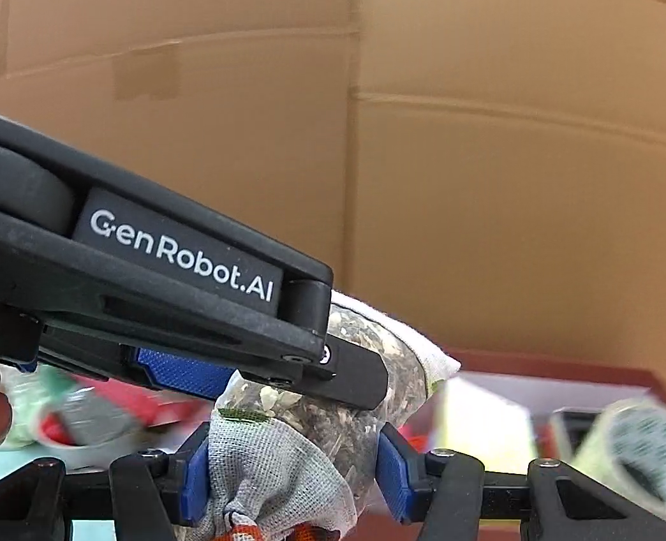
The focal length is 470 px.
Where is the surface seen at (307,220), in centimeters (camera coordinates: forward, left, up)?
(37.8, 2.0, 4.0)

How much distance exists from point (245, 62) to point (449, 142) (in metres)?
0.170

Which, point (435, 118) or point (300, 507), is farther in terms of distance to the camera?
point (435, 118)

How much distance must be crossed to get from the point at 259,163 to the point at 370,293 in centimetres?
13.7

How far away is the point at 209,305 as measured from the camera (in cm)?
7.4

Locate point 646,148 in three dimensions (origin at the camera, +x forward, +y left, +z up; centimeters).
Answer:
(32.3, -25.8, 10.7)

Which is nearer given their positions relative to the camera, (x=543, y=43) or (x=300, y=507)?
(x=300, y=507)

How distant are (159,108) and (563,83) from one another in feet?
1.069

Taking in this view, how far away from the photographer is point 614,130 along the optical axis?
1.069ft

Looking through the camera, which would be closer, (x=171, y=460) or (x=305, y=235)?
(x=171, y=460)

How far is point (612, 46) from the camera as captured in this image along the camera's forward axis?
0.312 m

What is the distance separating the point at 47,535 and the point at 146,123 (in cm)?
37.2

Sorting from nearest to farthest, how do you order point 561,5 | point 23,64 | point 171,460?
point 171,460, point 561,5, point 23,64

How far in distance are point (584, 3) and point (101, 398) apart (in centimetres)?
49.2

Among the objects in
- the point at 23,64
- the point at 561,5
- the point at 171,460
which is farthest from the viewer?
the point at 23,64

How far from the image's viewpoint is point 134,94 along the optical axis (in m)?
0.363

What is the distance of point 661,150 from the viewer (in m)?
0.321

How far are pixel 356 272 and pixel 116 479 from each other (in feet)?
1.030

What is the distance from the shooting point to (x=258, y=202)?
37.8 centimetres

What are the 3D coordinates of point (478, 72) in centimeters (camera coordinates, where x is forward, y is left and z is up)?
(33.4, -11.3, 15.4)

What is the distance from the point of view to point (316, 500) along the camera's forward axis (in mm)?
113

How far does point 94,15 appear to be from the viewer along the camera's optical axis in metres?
0.348

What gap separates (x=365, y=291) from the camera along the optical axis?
0.385 metres
